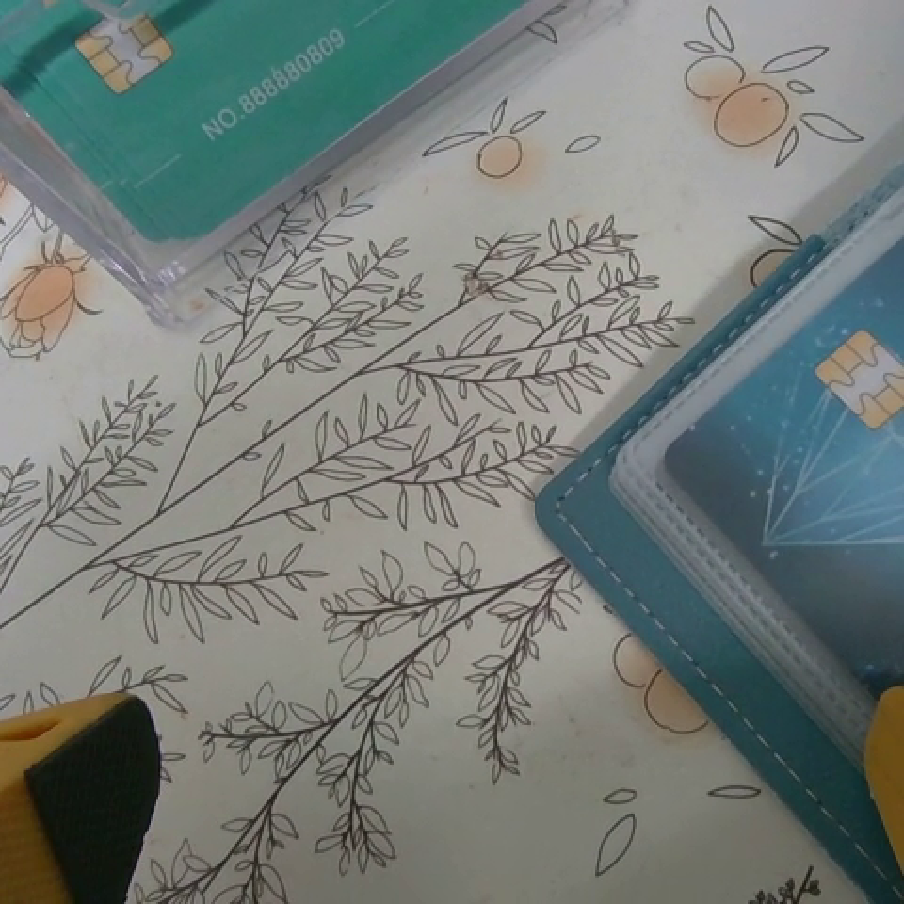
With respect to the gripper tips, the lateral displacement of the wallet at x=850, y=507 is 4 cm to the right.
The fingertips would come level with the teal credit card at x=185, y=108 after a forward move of 6 cm.
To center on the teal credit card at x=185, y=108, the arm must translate left.
